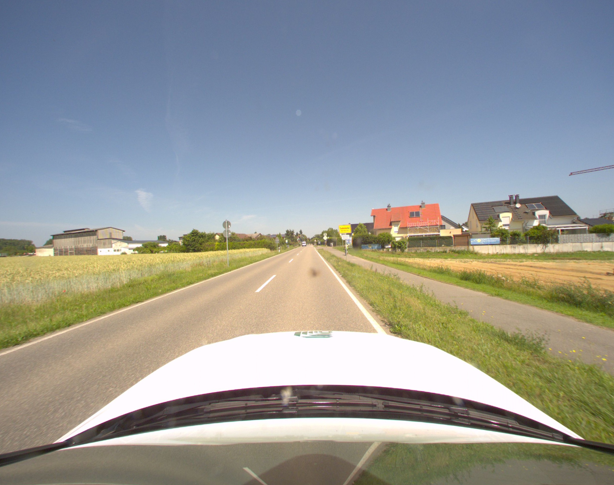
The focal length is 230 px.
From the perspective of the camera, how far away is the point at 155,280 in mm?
10686

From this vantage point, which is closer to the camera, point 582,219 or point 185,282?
point 185,282

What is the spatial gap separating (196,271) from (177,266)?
1.23m

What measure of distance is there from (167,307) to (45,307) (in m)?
3.02

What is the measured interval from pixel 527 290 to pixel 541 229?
42.6m

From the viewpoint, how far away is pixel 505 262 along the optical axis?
79.3 ft

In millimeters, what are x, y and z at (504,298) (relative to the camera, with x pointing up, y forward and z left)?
(-1781, 7424, -6303)

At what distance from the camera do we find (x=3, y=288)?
662 cm

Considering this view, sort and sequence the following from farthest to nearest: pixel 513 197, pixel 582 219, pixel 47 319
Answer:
pixel 513 197, pixel 582 219, pixel 47 319

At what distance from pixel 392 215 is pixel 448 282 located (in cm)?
4867

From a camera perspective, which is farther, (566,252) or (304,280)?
(566,252)

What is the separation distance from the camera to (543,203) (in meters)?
46.4

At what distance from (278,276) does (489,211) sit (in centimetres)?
5566

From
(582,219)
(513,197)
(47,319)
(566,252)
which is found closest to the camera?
(47,319)

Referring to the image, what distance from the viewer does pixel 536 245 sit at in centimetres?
3559

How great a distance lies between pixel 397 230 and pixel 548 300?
158 feet

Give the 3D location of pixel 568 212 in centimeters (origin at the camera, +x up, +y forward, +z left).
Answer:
(539, 4241, -4800)

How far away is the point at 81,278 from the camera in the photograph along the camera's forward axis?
8849mm

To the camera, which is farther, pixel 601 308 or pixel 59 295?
pixel 59 295

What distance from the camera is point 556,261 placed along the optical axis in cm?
2420

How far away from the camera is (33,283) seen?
715 cm

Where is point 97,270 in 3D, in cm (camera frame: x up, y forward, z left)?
(-115, 977, 862)

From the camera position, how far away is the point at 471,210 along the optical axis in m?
54.8
